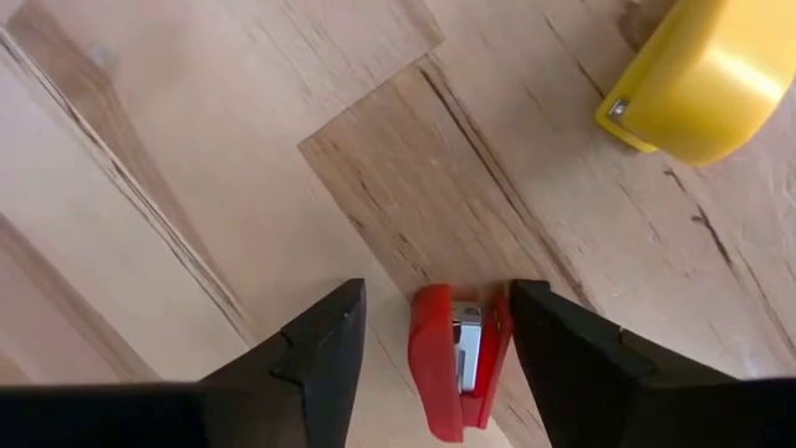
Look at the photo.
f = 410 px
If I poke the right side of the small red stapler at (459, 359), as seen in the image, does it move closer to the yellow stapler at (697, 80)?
no
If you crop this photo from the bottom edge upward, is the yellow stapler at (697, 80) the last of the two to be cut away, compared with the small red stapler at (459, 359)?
yes
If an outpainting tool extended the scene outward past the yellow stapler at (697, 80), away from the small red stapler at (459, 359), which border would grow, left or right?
right
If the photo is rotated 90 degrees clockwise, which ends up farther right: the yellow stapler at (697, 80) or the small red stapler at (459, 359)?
the yellow stapler
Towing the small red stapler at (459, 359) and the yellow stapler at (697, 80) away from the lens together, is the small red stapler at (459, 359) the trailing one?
no
